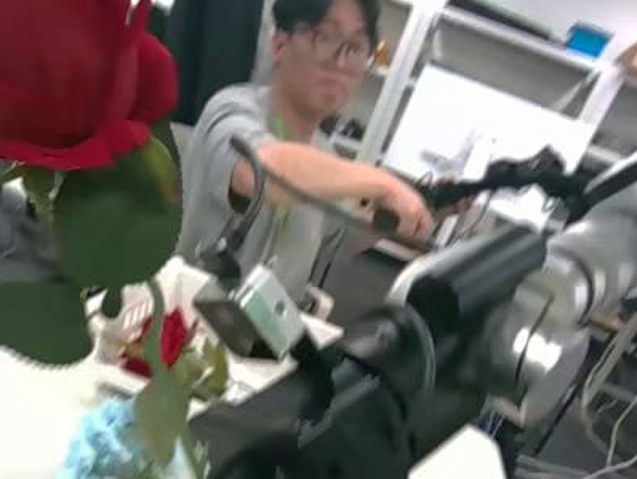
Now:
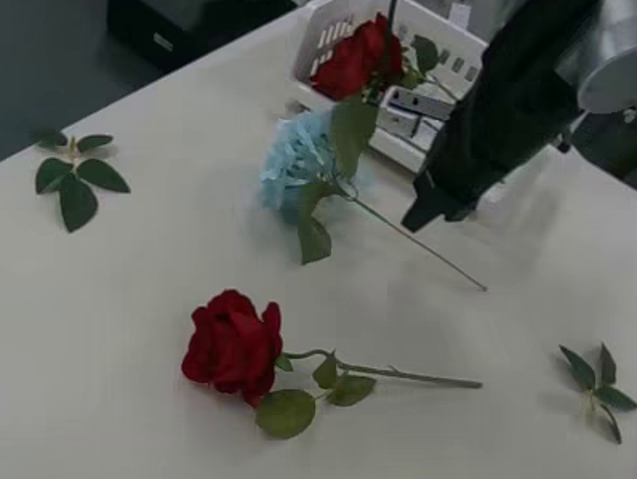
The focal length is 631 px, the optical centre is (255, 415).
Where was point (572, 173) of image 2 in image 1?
hidden
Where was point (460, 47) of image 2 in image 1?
hidden
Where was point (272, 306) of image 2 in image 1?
out of view
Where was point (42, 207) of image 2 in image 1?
out of view
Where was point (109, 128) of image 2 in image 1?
out of view
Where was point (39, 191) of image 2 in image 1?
out of view
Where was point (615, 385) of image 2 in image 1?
out of view
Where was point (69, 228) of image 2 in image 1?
out of view
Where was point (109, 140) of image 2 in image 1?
out of view
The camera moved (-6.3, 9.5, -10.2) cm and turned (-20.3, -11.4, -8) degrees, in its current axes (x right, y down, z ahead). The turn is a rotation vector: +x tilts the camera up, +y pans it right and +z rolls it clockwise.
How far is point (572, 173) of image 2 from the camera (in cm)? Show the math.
Match in image 1: hidden, so can't triangulate
Estimated depth: about 101.5 cm
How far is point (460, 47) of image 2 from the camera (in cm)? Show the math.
Match in image 1: hidden, so can't triangulate
Estimated depth: about 93.2 cm
